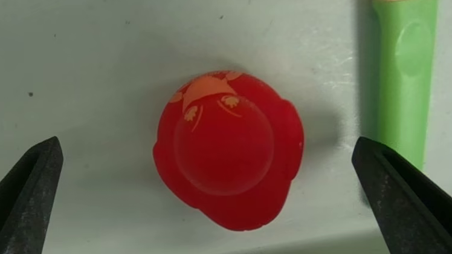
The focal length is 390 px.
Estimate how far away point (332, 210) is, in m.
0.15
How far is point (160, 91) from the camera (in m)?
0.13
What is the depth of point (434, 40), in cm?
11.4
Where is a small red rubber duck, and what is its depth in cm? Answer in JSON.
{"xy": [228, 149], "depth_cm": 10.1}
